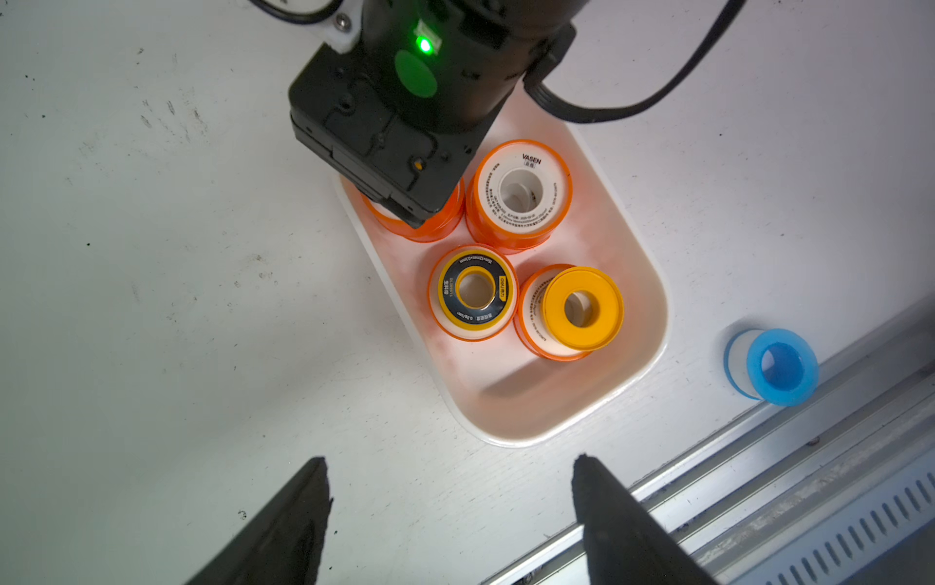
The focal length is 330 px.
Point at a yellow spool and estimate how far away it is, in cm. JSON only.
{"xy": [582, 303], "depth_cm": 24.7}
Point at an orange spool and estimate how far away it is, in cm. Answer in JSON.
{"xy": [521, 185], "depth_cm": 24.8}
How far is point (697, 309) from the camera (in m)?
0.276
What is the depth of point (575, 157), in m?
0.233
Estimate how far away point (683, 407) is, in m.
0.268
